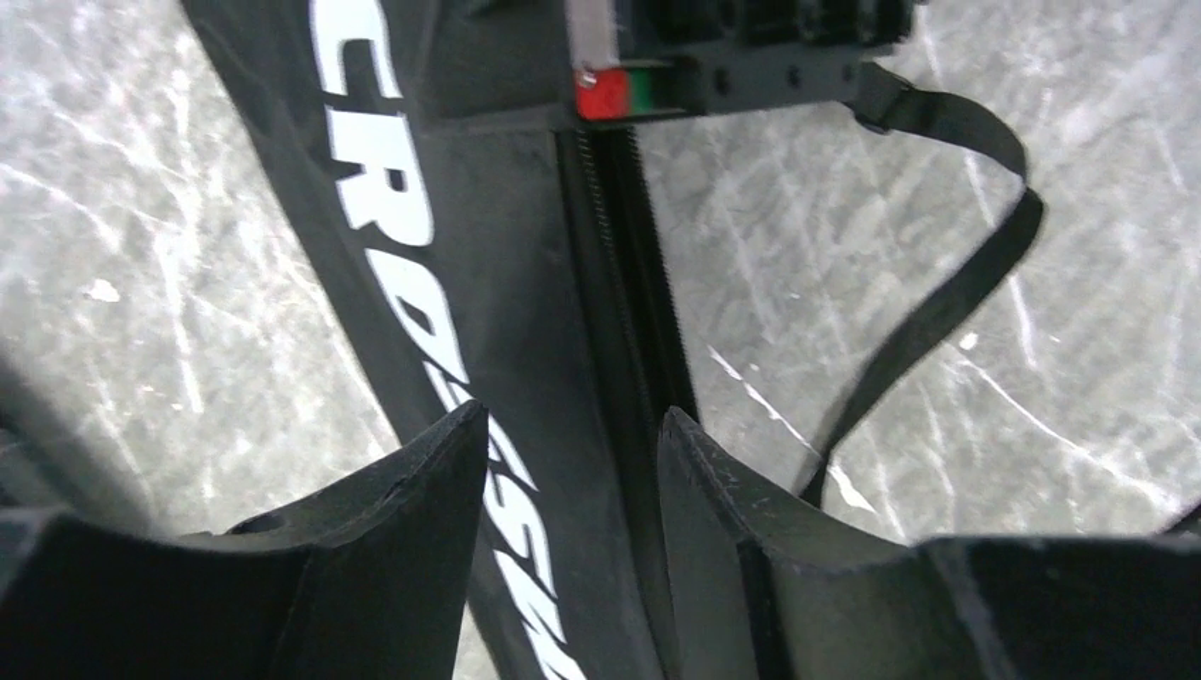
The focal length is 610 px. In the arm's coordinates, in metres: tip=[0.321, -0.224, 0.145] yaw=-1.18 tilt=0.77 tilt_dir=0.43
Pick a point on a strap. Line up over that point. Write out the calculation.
Strap: at (939, 116)
Spot straight below the gripper: (596, 348)
Gap right in the picture ≈ 0.145 m
Gap up in the picture ≈ 0.103 m
Picture right, in the arm's axes = (cos(yaw), sin(yaw)) = (cos(-1.18), sin(-1.18)) = (0.381, -0.925)
Picture up, in the arm's axes = (-sin(yaw), cos(yaw)) = (0.925, 0.381)
Move = gap right × picture right + gap up × picture up = 0.145 × (0.381, -0.925) + 0.103 × (0.925, 0.381) = (0.151, -0.095) m
New position = tip + move = (0.321, -0.224) + (0.151, -0.095) = (0.472, -0.319) m
Distance to move = √(0.151² + (-0.095)²) = 0.178 m
Lined up before the move (within 0.02 m)? 0.178 ≥ 0.02, so no
